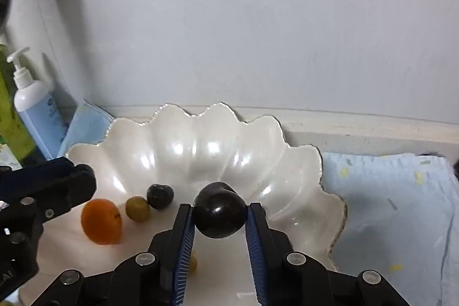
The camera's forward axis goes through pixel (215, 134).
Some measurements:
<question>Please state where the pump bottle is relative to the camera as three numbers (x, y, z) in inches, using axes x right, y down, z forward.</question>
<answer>(-10.2, -2.0, 11.1)</answer>
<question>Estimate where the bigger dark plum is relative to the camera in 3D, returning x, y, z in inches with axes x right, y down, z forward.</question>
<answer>(0.0, 1.3, 4.3)</answer>
